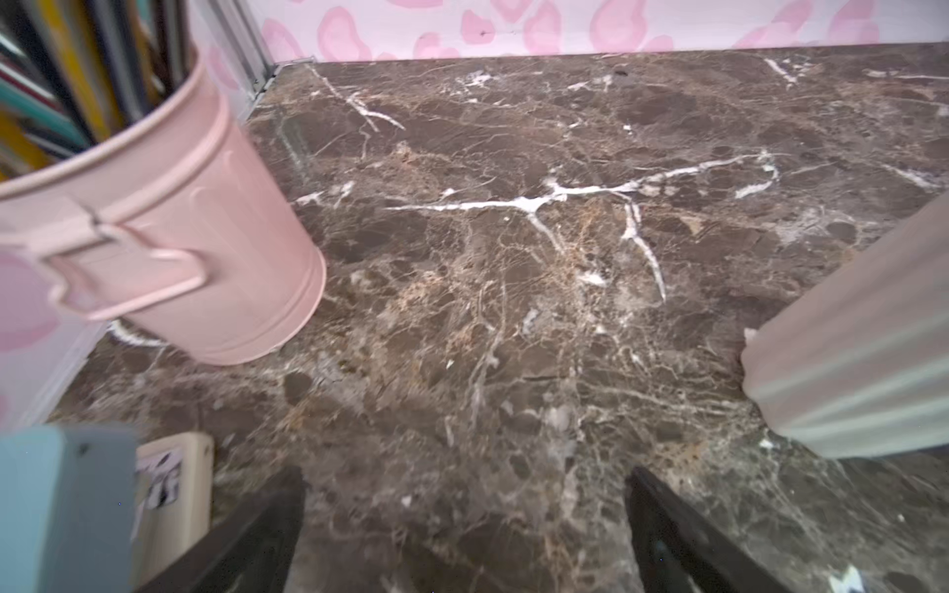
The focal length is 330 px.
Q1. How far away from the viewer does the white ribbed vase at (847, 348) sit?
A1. approx. 10.8cm

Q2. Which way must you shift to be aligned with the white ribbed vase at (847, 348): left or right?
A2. right

